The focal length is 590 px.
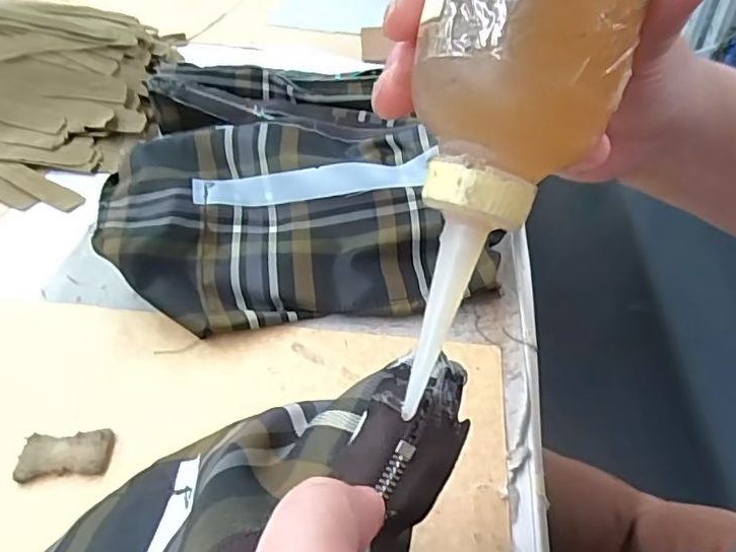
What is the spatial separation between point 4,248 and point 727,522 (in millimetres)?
608

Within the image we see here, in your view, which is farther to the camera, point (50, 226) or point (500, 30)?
point (50, 226)

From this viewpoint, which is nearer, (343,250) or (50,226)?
(343,250)

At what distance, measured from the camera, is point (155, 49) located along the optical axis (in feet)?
2.234

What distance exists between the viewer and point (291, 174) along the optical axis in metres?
0.457

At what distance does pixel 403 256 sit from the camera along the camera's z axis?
17.49 inches

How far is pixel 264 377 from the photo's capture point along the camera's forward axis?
1.272ft

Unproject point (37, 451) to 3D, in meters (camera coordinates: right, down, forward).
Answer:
(-0.188, 0.100, 0.339)

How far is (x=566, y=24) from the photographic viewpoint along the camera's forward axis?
0.135m

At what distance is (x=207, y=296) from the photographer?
0.426 metres

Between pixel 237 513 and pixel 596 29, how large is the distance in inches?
5.90

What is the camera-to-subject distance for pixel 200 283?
0.432 metres

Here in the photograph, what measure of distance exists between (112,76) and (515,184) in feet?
1.949

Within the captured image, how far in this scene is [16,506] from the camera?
321 mm

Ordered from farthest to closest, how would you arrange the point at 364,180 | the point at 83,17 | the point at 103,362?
1. the point at 83,17
2. the point at 364,180
3. the point at 103,362

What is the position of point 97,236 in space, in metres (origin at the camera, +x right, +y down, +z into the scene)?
(-0.192, -0.028, 0.422)

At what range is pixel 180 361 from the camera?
1.308 feet

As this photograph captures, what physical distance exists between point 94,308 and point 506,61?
0.385 metres

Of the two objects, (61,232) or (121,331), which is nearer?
(121,331)

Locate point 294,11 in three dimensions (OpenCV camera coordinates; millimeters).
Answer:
(-150, -546, 1216)

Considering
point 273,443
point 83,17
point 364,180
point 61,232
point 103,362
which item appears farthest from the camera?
point 83,17

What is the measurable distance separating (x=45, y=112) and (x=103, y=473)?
428 mm
